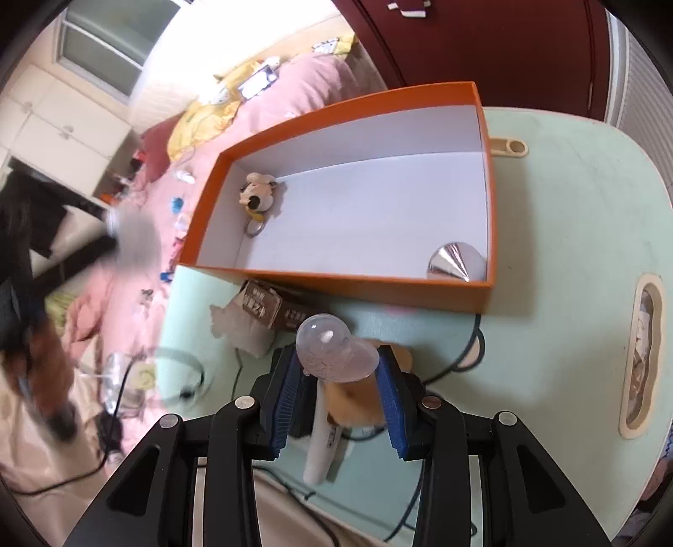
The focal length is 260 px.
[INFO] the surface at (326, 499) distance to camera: 144 mm
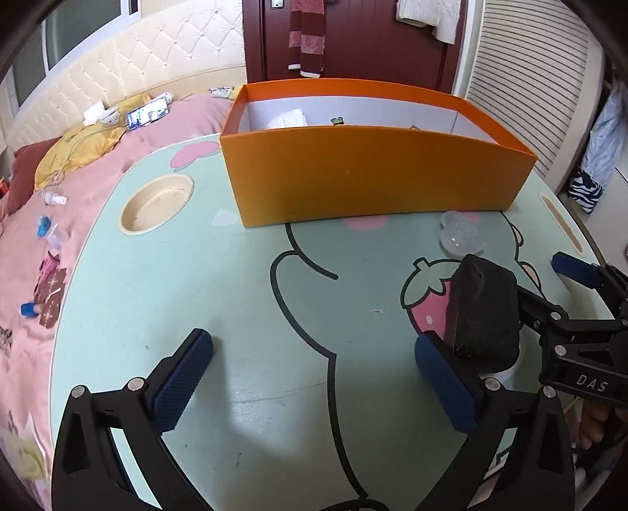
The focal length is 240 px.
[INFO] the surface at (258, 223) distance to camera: 151 mm
